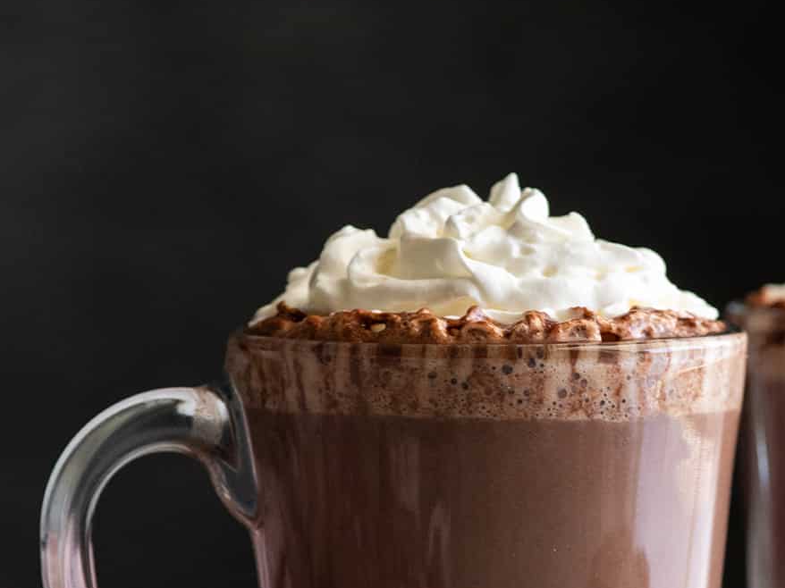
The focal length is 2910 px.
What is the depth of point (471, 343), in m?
0.48
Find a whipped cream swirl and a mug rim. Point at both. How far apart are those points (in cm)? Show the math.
Whipped cream swirl: pixel (485, 264), depth ~ 49.2 cm
Mug rim: pixel (481, 348), depth ~ 47.8 cm
Difference in the image plane ~ 1.5 cm
Depth difference = 49.2 - 47.8 = 1.4 cm
Distance = sqrt(difference in the image plane**2 + depth difference**2) = sqrt(1.5**2 + 1.4**2) = 2.1 cm
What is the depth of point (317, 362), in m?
0.49
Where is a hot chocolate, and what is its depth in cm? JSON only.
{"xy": [456, 561], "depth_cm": 48.8}
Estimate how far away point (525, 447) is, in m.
0.48
